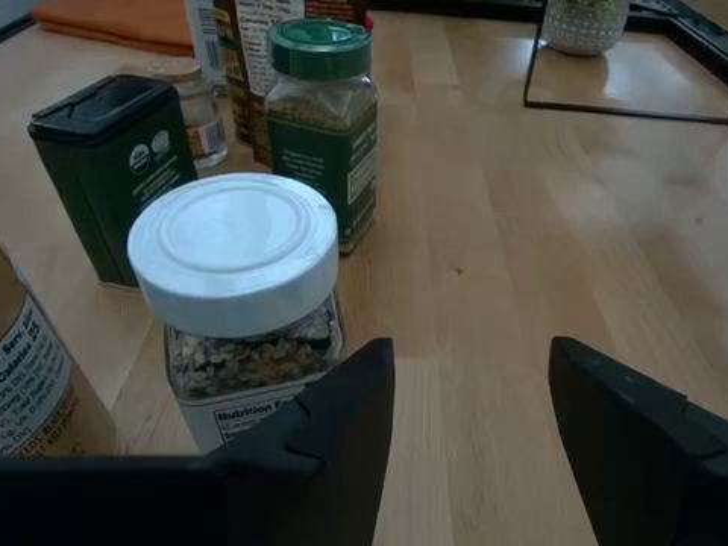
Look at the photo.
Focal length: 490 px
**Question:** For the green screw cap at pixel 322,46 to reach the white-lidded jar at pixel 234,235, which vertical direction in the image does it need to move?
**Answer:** Down

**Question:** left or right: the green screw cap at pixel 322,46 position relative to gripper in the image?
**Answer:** Left

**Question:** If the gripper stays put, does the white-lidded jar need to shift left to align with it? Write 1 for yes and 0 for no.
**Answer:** 0

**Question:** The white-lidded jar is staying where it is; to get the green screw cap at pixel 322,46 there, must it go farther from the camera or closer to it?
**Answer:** Closer

